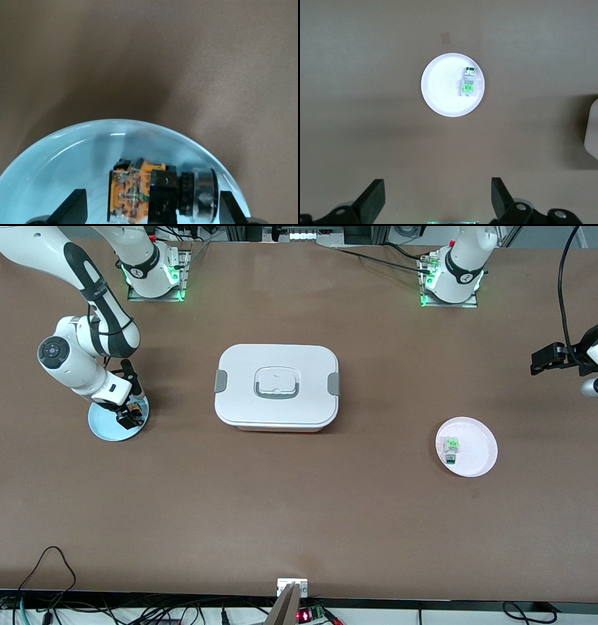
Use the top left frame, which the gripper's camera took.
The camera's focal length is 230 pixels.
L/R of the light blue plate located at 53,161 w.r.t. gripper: left
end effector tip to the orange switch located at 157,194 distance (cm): 3
